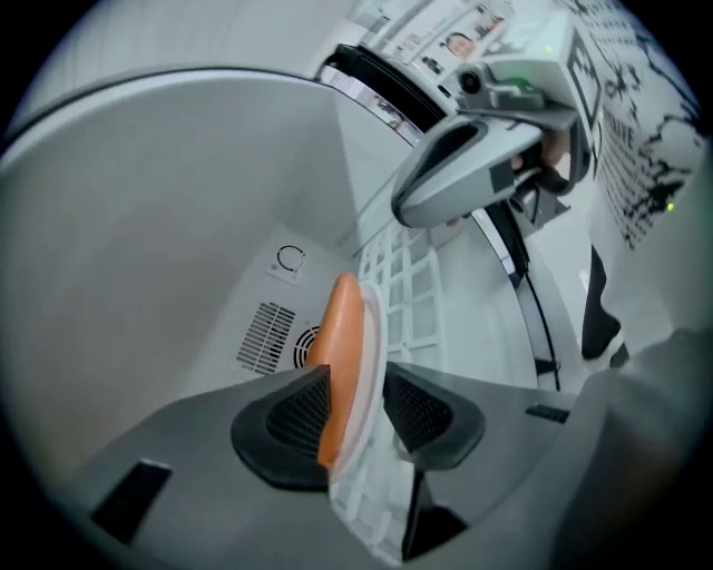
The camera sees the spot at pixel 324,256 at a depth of 11 in.
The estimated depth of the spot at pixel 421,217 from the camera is 4 in.
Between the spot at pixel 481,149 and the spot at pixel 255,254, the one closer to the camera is the spot at pixel 481,149.
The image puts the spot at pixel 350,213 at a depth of 9 in.
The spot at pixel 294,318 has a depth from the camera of 9 in.
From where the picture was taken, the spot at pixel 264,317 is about 8 in away.
